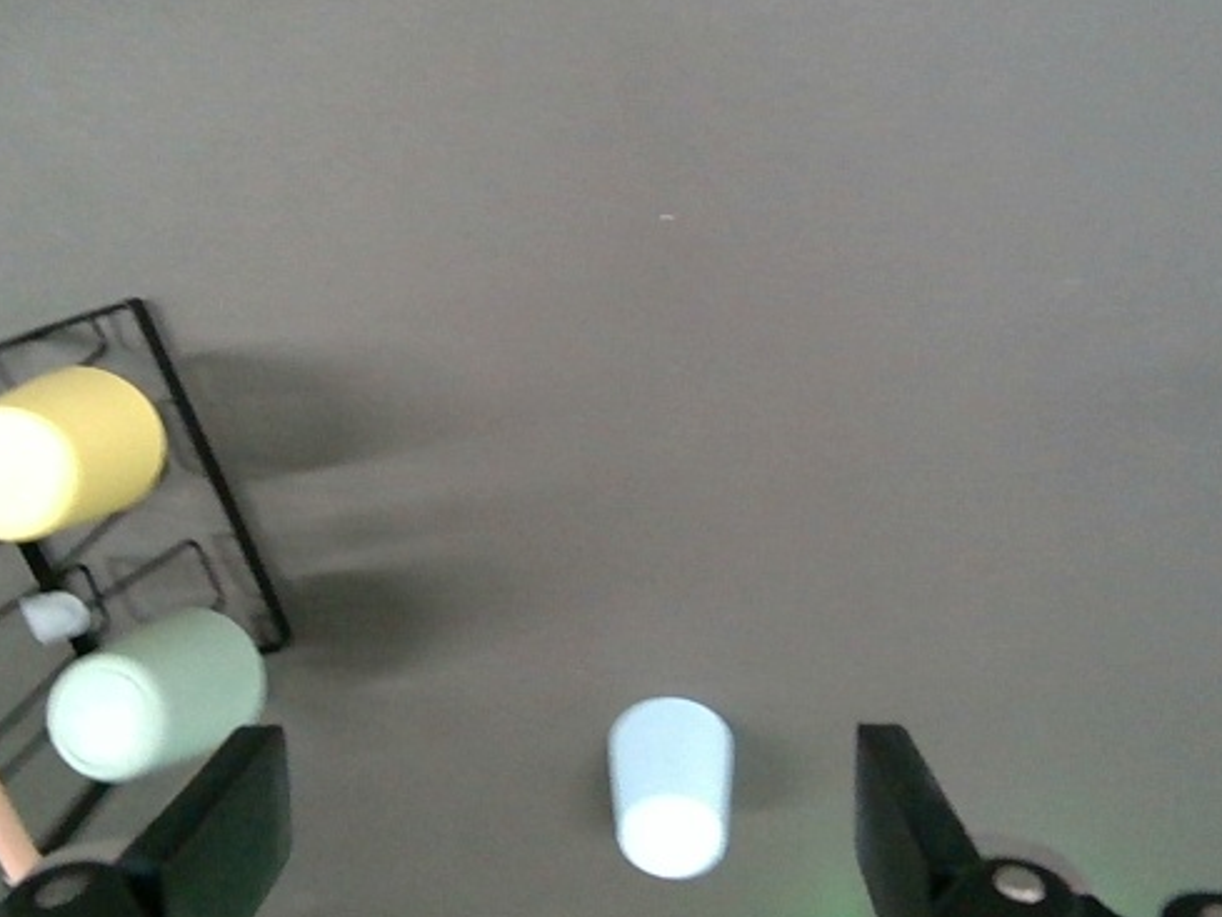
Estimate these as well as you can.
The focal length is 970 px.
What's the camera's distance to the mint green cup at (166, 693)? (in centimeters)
Roughly 44.2 cm from the viewpoint.
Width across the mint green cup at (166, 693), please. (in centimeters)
6.6 cm
